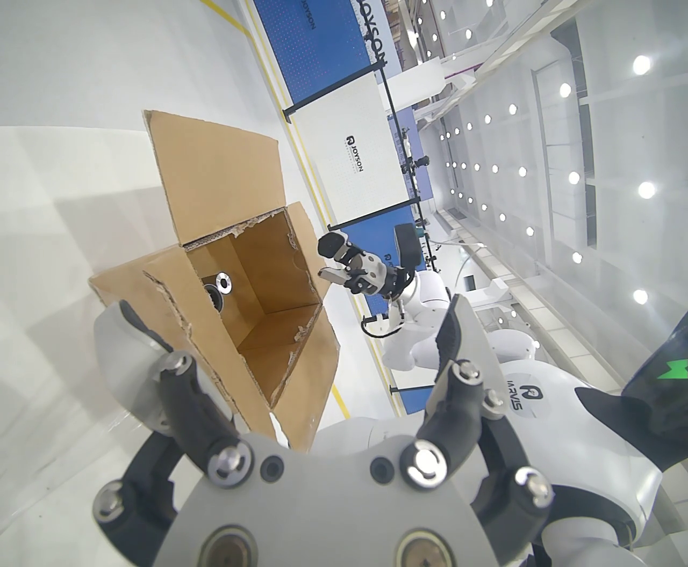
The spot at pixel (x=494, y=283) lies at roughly 20.8 ft from the camera.
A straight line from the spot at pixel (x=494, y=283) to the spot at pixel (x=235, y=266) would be 23.8 ft long.
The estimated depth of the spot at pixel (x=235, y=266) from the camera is 1.9 ft.
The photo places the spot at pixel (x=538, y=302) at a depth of 18.5 ft.
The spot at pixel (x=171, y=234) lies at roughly 1.4 ft from the camera.
